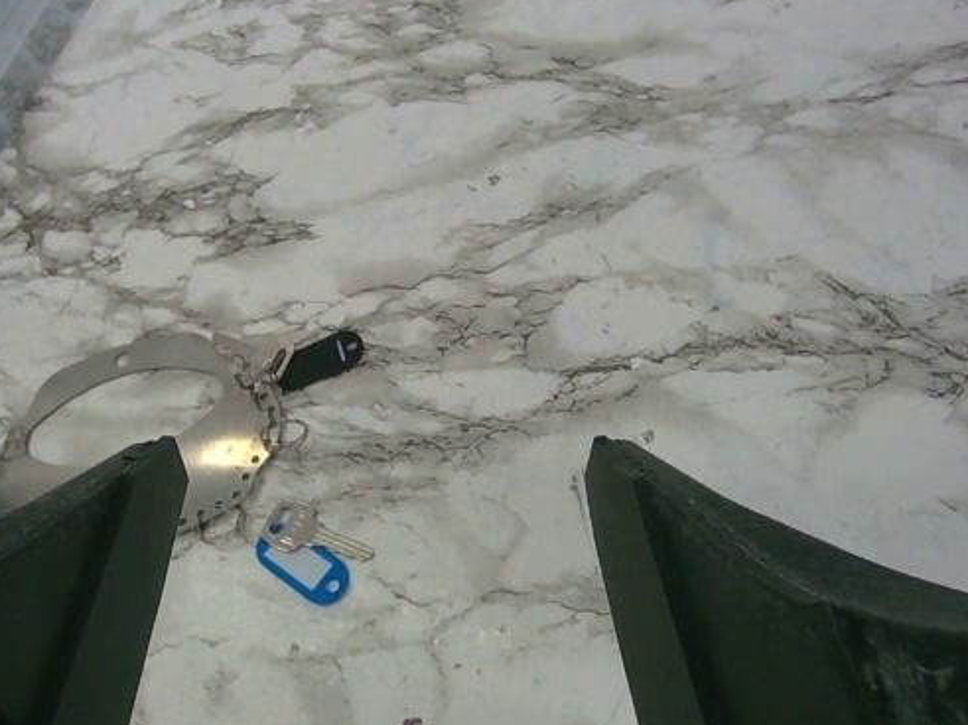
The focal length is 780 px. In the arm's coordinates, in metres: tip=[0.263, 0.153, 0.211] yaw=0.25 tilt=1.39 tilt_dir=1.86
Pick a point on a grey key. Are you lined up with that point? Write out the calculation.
Grey key: at (292, 528)
Going straight down, the gripper lands at: (514, 639)
Error right in the image: about -0.097 m
Error up in the image: about 0.053 m
Image right, in the arm's axes = (cos(yaw), sin(yaw)) = (cos(0.25), sin(0.25)) = (0.969, 0.247)
Image up, in the arm's axes = (-sin(yaw), cos(yaw)) = (-0.247, 0.969)
Move = error right * image right + error up * image up = -0.097 * (0.969, 0.247) + 0.053 * (-0.247, 0.969) = (-0.107, 0.027) m
New position = tip + move = (0.263, 0.153) + (-0.107, 0.027) = (0.156, 0.180) m
Length of the move = sqrt((-0.107)^2 + 0.027^2) = 0.110 m
Lined up (within 0.02 m)? 0.110 >= 0.02, so no
